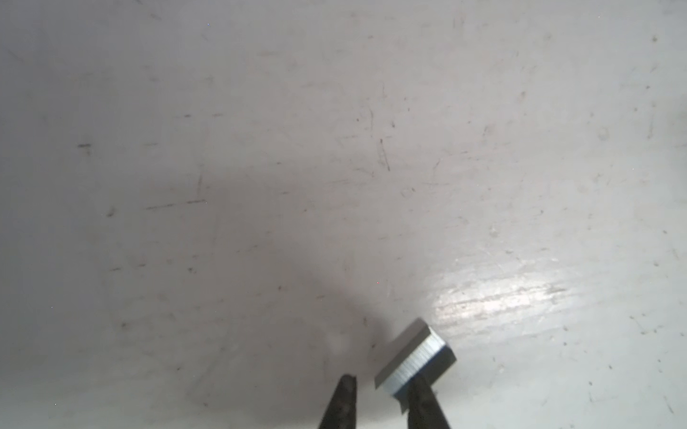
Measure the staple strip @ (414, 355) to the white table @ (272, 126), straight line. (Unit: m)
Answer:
0.080
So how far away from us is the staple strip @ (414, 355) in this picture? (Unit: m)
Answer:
0.104
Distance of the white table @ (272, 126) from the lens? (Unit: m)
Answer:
0.096
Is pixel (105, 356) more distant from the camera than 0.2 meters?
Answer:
nope
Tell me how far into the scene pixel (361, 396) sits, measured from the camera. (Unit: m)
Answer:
0.110
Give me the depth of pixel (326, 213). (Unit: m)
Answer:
0.099
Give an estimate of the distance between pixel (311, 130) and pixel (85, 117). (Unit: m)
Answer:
0.062
